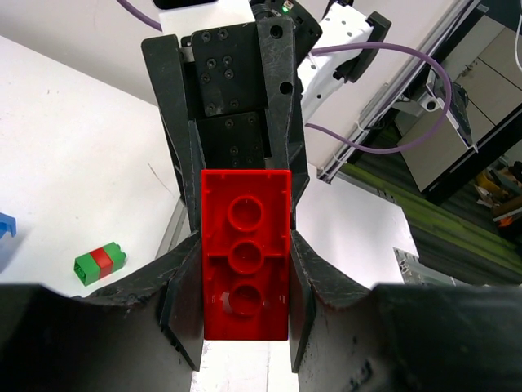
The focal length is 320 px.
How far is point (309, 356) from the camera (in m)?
0.076
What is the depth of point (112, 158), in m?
0.625
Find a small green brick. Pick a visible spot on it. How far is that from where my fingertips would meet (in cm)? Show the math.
Where the fingertips would meet: pixel (247, 234), depth ≈ 14.9 cm
Small green brick: pixel (86, 267), depth ≈ 43.0 cm
Forward = object depth - fingertip depth = 43.0 - 14.9 = 28.1 cm
Right of the fingertips ≈ -23.1 cm
Down from the fingertips ≈ 7.6 cm
Distance = √(forward² + right² + down²) = √(28.1² + (-23.1)² + 7.6²) = 37.2 cm
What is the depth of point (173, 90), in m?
0.179
